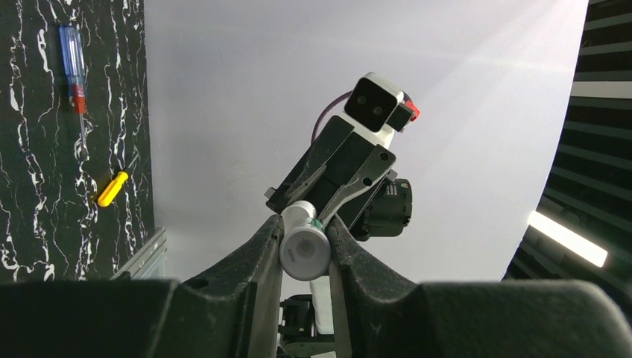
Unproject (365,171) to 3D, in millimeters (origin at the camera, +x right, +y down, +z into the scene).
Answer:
(45, -9, 265)

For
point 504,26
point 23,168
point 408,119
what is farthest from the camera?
point 504,26

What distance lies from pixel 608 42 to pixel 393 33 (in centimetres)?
207.4

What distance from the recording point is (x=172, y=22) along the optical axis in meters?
0.71

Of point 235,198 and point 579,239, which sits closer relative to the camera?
point 235,198

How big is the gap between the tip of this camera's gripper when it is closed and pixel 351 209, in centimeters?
13.0

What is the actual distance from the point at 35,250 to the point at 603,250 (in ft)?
8.70

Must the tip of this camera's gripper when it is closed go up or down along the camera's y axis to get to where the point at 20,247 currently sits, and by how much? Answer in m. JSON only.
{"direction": "down", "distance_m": 0.065}

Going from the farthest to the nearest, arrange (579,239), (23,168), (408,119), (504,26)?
(579,239), (504,26), (23,168), (408,119)

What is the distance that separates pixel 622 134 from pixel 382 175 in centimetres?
232.9

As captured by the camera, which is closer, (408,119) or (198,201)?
(408,119)

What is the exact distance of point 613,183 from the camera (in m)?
1.86

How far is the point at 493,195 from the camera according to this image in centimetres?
79.3

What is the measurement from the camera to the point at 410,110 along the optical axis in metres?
0.30

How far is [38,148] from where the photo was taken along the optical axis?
422mm

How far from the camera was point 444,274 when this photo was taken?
86.9 centimetres

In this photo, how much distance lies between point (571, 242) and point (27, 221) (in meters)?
2.75

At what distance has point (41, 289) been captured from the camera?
0.109ft

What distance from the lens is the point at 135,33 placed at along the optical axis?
638mm

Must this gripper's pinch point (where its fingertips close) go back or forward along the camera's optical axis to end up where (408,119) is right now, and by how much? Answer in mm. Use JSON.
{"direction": "forward", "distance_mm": 153}

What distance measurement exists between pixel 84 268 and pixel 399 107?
0.56 meters

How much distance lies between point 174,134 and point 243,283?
2.540 ft

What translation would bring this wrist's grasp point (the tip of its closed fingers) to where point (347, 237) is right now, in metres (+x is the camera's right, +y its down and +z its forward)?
(0.016, 0.002, -0.036)

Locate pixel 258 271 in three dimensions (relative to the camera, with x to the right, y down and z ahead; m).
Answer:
(-0.013, 0.023, 0.084)

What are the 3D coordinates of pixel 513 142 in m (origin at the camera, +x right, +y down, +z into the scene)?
(0.483, -0.095, 0.756)

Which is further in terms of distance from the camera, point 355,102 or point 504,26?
point 504,26

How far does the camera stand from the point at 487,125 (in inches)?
29.47
